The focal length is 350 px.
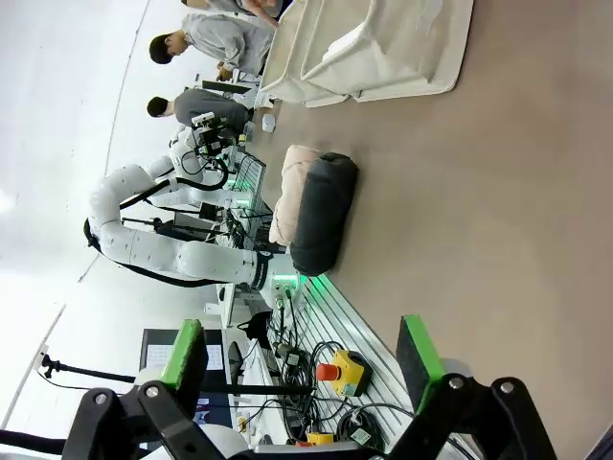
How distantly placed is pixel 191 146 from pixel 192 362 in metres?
1.144

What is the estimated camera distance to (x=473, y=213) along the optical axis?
324 mm

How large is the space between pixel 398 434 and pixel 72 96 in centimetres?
538.7

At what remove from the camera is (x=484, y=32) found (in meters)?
0.319

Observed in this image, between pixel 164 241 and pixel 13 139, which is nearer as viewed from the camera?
pixel 164 241

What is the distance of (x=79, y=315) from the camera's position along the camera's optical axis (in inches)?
133.78

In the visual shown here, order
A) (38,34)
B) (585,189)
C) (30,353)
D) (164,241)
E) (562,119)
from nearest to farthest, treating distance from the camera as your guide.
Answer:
(585,189) → (562,119) → (164,241) → (30,353) → (38,34)

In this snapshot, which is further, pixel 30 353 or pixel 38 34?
pixel 38 34

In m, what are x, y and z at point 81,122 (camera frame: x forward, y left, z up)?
(4.056, 3.221, 1.638)

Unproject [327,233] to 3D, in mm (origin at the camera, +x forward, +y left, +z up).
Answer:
(564, -32, 6)

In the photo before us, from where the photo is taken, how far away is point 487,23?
0.315 metres

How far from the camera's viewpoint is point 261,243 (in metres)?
2.106

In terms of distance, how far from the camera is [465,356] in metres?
0.301

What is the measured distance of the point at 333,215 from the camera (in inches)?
22.00

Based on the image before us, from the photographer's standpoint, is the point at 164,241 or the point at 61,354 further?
the point at 61,354

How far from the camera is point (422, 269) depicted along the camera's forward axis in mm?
387

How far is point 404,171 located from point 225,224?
2.497m

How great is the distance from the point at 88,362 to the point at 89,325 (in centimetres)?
58.7

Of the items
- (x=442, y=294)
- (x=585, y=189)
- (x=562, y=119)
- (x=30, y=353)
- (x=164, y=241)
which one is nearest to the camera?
(x=585, y=189)

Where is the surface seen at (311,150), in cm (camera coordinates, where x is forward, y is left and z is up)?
(69.4, -0.9, 17.5)

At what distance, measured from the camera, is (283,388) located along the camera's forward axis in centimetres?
78.3

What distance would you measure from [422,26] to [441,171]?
0.562 ft

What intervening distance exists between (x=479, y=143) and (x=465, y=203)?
0.066 meters
